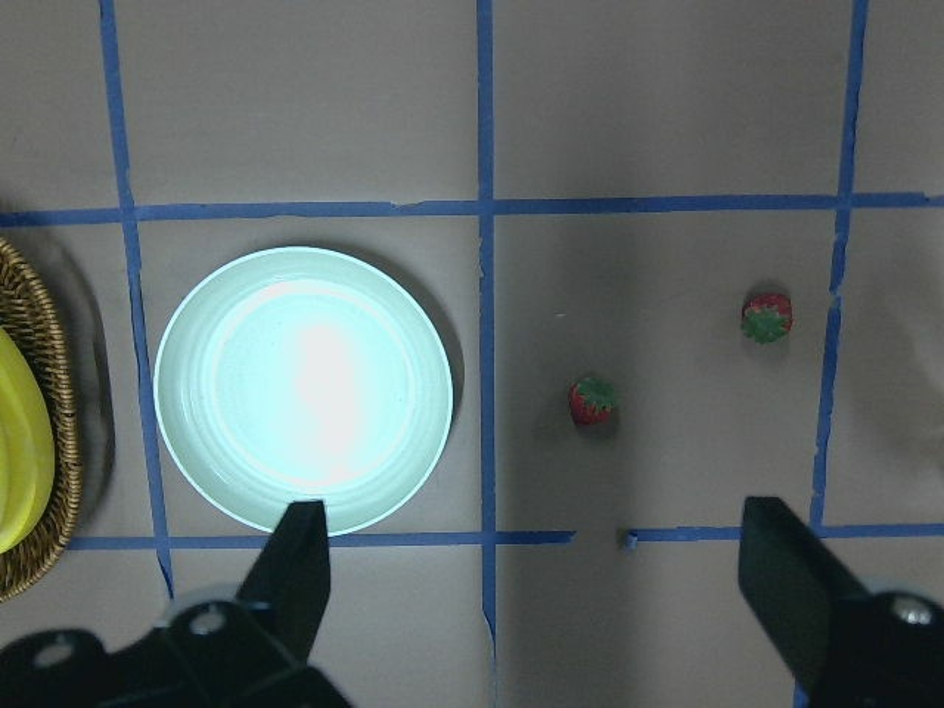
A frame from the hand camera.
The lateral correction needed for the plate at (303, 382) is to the left.
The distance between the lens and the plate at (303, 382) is 47.3 cm.
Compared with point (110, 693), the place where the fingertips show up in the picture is higher.
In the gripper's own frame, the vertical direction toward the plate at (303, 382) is down.
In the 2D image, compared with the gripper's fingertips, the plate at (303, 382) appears higher.
